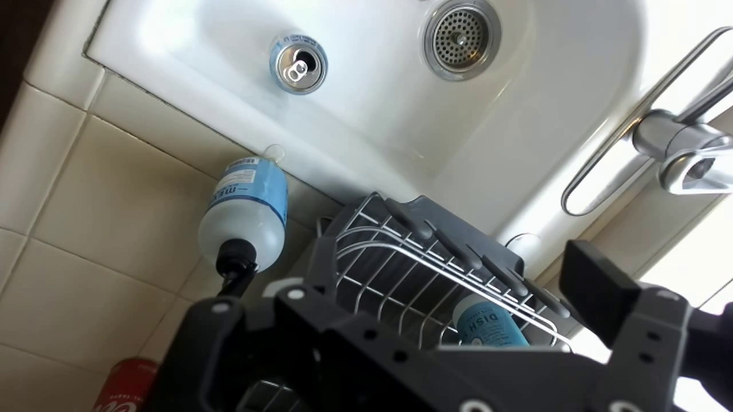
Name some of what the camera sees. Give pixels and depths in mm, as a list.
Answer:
- sink [373,108]: 606 mm

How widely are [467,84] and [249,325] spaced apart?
1.920ft

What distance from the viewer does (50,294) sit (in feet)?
1.49

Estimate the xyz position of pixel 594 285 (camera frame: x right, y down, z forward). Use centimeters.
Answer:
(7.3, 2.5, 13.7)

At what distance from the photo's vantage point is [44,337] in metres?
0.48

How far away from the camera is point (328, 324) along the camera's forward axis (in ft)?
0.31

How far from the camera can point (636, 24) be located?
17.11 inches

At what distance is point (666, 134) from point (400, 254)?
0.31 metres

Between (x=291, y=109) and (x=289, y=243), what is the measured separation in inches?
6.02

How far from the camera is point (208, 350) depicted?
9.1 centimetres

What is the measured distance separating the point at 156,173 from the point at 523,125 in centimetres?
42.5

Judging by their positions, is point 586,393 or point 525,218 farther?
point 525,218

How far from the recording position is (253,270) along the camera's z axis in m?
0.28

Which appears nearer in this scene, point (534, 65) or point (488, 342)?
point (488, 342)

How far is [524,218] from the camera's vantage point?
0.51 meters

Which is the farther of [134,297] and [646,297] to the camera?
[134,297]

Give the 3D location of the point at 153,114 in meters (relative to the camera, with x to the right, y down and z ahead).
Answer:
(-0.199, -0.086, 0.386)

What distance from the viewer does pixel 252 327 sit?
10.9 centimetres
